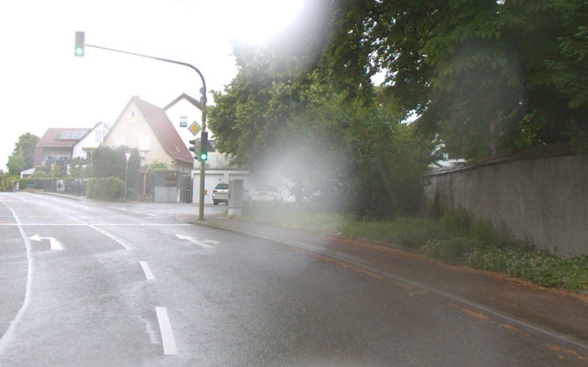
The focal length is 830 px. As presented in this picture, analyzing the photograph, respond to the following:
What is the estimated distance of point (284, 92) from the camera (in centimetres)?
3492

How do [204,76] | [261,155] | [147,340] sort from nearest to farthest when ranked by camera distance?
[147,340] → [204,76] → [261,155]

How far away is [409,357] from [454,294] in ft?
12.9

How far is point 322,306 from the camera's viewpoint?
1019 centimetres

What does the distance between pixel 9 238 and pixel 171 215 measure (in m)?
13.3

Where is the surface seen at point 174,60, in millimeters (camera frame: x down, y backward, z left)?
(-4571, -32429, 4645)

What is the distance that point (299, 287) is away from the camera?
39.7 ft

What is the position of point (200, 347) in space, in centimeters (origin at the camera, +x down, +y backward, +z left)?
(146, -774, 87)

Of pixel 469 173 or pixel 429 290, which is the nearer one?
pixel 429 290

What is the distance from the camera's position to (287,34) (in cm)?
2005

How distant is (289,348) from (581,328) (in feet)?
10.1

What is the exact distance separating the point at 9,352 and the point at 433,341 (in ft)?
13.2

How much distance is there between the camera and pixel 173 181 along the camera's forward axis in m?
60.9

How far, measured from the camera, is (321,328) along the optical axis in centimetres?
881

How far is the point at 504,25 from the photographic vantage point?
1171 centimetres

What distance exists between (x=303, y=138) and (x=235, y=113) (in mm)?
7841

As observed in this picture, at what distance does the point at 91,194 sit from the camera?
189 feet

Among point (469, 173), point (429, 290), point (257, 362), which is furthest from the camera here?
point (469, 173)

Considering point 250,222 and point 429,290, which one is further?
point 250,222

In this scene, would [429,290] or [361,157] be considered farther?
[361,157]

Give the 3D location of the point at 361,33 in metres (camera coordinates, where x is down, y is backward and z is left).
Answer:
(-4.25, -24.88, -2.02)

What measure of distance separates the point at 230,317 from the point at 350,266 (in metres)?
5.96

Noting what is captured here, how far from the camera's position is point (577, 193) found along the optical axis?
1551 cm
